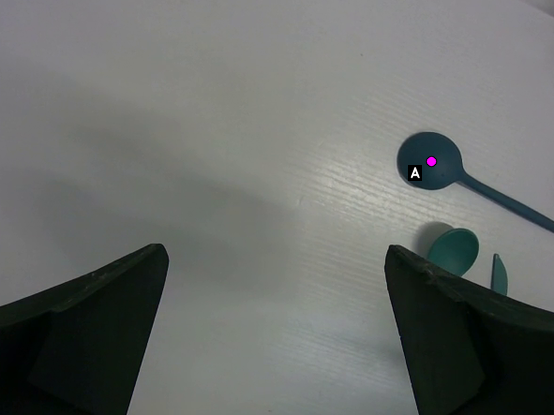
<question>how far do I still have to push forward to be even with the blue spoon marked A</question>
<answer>0.109 m</answer>
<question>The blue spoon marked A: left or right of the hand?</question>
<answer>right</answer>
